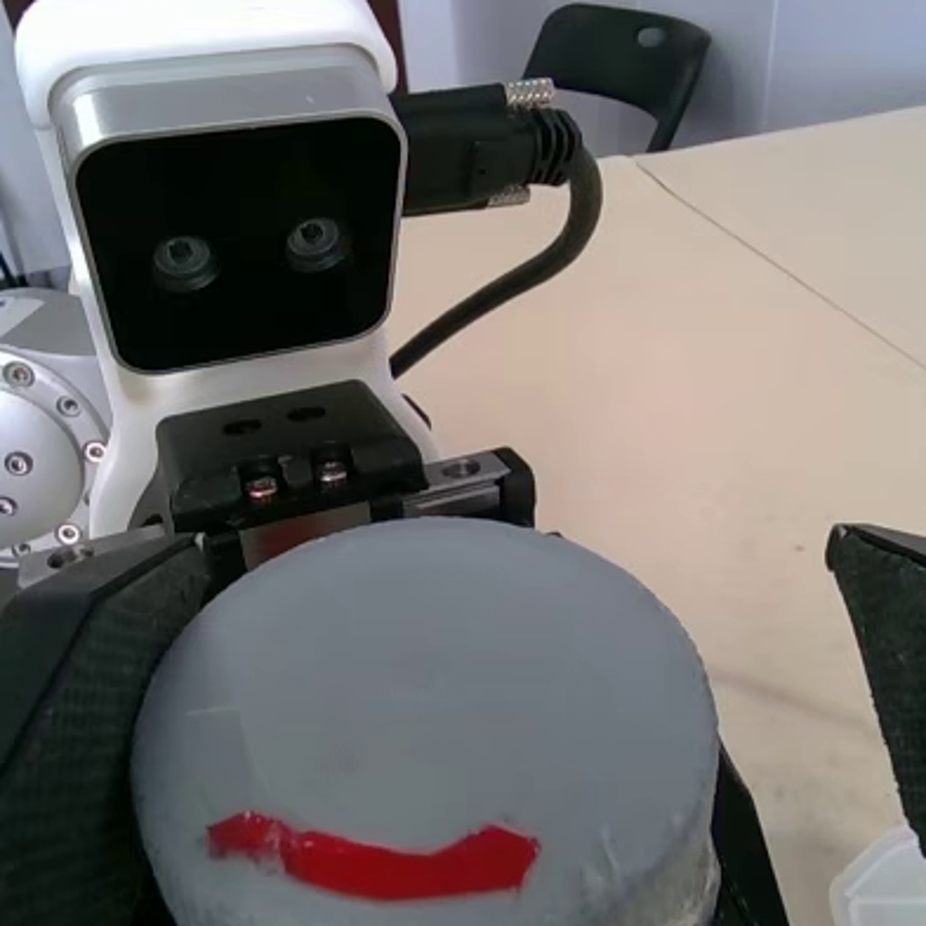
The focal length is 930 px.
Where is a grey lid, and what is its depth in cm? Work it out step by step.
Location: (422, 682)
Edge pixels: (133, 778), (712, 778)
Size in pixels = 712 - 133 = 579 px
Actual size ≈ 4.5 cm
Distance = focal length · actual size / size in pixels = 930 · 4.5 / 579 = 7.2 cm
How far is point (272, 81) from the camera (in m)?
0.11
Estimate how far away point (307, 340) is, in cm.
14.3
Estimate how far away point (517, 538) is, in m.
0.09
